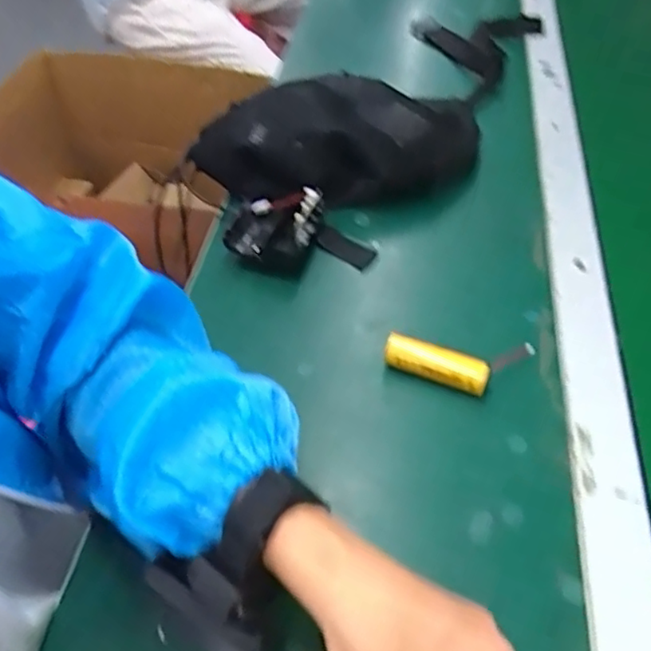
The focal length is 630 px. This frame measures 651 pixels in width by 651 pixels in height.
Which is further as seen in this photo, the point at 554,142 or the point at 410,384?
the point at 554,142

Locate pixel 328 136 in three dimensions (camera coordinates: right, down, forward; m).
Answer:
(0.002, -0.168, 0.558)

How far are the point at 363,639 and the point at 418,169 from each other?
43.6 cm

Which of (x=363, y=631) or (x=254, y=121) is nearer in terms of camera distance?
(x=363, y=631)

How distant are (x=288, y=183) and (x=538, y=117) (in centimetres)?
31.2

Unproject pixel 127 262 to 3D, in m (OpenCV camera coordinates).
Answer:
(-0.115, -0.037, 0.364)

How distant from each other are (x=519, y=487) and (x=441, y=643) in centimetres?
16.2

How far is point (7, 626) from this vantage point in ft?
0.982

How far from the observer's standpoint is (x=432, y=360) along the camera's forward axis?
0.447 meters

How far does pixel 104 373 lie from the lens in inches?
13.27

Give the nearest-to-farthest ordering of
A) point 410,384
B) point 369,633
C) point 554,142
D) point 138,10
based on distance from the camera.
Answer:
point 369,633, point 410,384, point 554,142, point 138,10

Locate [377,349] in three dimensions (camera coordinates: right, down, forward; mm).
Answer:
(40, 19, 484)

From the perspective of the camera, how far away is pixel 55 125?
142.6 cm

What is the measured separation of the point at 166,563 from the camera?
30.2cm

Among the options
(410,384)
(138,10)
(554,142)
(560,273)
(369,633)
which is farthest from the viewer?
(138,10)

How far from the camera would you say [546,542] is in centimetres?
37.7

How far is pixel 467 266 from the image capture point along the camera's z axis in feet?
1.755

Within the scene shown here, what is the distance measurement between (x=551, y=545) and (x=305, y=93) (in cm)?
43.3

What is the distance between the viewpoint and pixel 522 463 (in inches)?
16.45

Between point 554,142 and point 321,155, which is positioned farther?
point 554,142

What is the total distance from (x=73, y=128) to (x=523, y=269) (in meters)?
1.227

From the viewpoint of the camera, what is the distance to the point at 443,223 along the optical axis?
0.565 metres

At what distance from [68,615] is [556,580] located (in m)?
0.286
